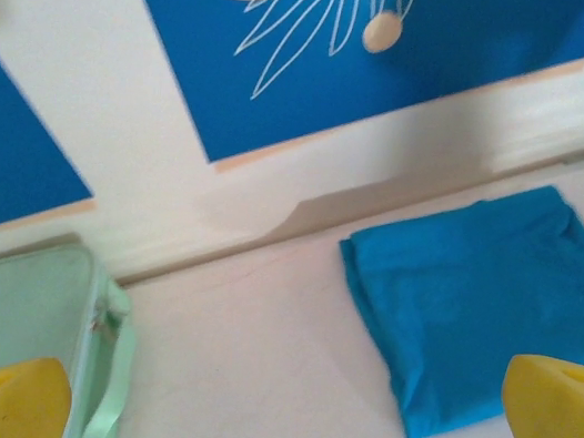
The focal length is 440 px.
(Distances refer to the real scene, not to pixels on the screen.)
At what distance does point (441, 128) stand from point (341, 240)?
16.3 cm

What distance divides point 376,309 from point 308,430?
0.12 meters

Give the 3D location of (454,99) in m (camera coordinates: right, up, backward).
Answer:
(0.168, 0.124, -0.456)

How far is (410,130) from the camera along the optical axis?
18.59 inches

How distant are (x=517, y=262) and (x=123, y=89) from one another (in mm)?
397

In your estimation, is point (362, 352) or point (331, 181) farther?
point (331, 181)

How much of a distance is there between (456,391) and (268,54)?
330 mm

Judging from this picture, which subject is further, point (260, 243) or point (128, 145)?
point (260, 243)

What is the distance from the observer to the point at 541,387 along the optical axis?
82 millimetres

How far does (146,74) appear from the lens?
14.30 inches

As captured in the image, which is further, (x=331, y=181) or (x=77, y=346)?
(x=331, y=181)

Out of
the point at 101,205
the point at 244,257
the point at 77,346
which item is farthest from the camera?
the point at 244,257

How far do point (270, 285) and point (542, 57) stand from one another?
36.8 centimetres

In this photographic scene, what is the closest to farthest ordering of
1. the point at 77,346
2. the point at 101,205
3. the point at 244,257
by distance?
the point at 77,346 < the point at 101,205 < the point at 244,257

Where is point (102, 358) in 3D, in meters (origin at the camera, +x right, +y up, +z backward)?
(-0.172, -0.127, -0.389)

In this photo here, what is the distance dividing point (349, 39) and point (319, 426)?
34.2 centimetres

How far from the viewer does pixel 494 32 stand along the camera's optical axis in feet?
1.35

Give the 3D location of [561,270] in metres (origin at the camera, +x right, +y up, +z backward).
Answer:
(0.249, -0.047, -0.409)

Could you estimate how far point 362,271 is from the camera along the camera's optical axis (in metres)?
0.44

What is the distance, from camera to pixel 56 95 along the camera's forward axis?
358 millimetres

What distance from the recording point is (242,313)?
0.47 meters

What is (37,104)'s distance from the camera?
0.36m

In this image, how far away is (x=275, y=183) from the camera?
48.1 cm
